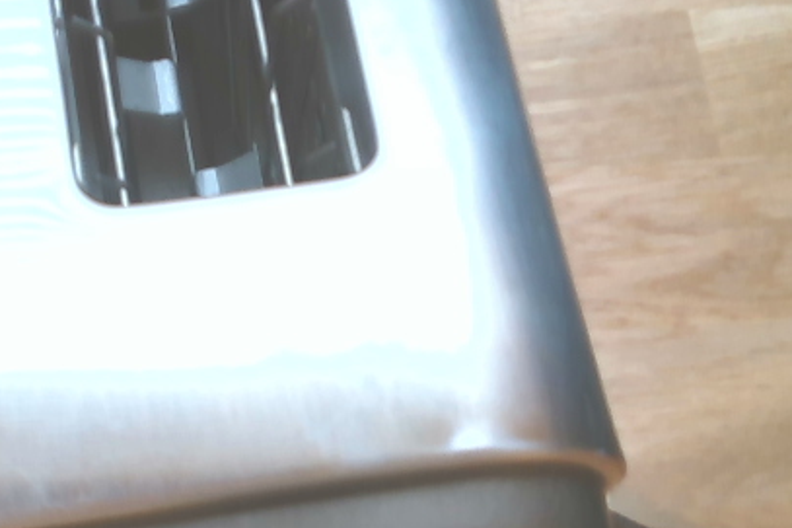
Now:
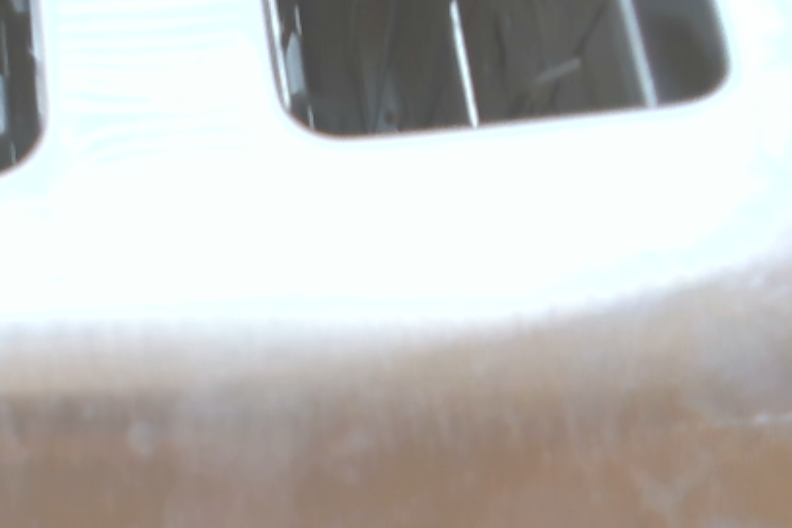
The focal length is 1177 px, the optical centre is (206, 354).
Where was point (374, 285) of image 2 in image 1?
[136, 303]
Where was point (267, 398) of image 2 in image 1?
[64, 379]
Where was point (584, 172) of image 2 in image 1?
[276, 226]
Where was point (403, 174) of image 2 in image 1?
[157, 230]
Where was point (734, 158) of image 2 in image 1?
[376, 213]
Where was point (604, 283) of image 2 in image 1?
[286, 297]
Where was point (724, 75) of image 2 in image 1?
[375, 158]
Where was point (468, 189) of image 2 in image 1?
[199, 239]
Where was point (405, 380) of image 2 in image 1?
[155, 364]
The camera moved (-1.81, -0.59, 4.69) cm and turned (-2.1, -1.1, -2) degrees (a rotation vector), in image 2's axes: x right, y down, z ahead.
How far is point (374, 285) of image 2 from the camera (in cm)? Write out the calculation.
Match in image 1: (136, 303)
Lens distortion: small
With the camera's turn undone = (136, 303) rotated by (2.1, 1.1, 2) degrees = (161, 258)
Disparity in x = 161 - 374 = -213 px
Pixels from centre = 161 - 206 = -45 px
Depth = (focal length * move right - pixels from centre * move ahead) / disparity = (1177 * (-1.81) - (-45) * 4.69) / (-213) = (-2130.37 - (-211.05)) / (-213) = -1919.32 / (-213) = 9.0 cm
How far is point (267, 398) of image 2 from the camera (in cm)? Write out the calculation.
Match in image 1: (64, 379)
Lens distortion: small
With the camera's turn undone = (64, 379) rotated by (2.1, 1.1, 2) degrees = (87, 331)
Disparity in x = 87 - 267 = -180 px
Pixels from centre = 87 - 206 = -119 px
Depth = (focal length * move right - pixels from centre * move ahead) / disparity = (1177 * (-1.81) - (-119) * 4.69) / (-180) = (-2130.37 - (-558.11)) / (-180) = -1572.26 / (-180) = 8.7 cm
